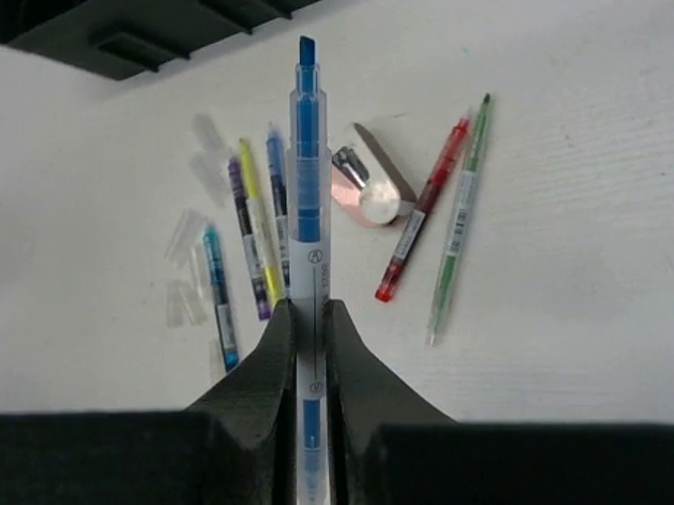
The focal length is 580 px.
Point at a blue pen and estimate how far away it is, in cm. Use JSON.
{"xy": [310, 154], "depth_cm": 12.4}
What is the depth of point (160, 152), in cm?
44.4
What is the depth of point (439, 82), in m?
0.34
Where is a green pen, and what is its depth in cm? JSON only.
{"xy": [478, 142], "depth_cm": 31.9}
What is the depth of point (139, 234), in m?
0.45
